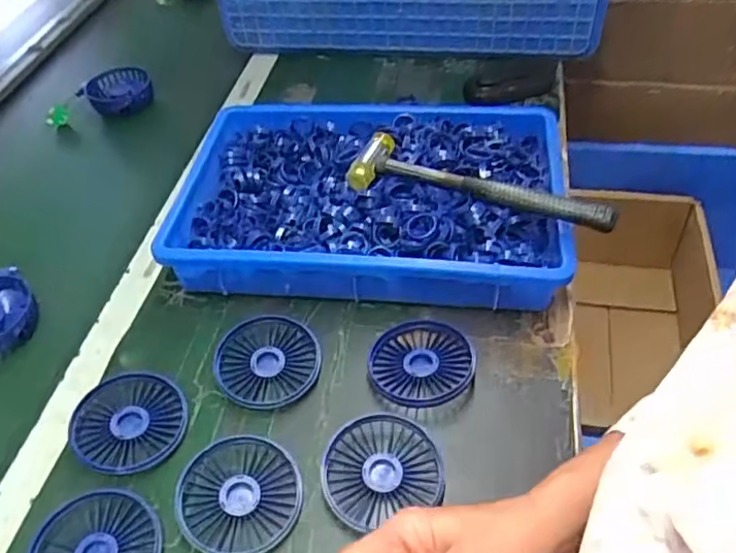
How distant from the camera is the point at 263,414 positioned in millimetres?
507

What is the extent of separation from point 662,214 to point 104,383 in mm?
872

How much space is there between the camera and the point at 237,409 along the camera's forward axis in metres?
0.511

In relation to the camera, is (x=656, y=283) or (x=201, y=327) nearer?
(x=201, y=327)

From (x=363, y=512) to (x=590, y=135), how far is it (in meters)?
0.824

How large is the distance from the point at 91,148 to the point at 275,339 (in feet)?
1.667

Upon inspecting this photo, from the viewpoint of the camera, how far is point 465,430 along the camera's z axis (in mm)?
499

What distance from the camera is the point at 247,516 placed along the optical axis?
450 millimetres

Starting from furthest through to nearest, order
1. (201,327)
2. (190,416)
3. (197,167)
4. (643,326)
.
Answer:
(643,326) > (197,167) > (201,327) > (190,416)

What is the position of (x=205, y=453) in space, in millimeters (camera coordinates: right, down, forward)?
(-121, 132, 474)

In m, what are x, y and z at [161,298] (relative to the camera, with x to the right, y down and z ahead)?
(-0.197, 0.021, 0.605)

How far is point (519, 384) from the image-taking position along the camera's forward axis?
52.3 cm

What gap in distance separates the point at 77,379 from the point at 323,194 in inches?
10.85

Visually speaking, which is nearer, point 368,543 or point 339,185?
point 368,543

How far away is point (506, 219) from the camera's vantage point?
22.03 inches

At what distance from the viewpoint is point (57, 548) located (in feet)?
1.429

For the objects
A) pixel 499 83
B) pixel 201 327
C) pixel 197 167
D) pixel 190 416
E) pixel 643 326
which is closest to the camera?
pixel 190 416

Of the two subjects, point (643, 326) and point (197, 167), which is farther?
point (643, 326)

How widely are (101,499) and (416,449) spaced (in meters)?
0.232

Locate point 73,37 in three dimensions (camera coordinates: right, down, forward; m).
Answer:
(-0.550, -0.446, 1.186)

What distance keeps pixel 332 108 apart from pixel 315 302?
0.236 m

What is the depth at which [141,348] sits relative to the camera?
21.83 inches

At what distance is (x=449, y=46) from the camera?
882 millimetres
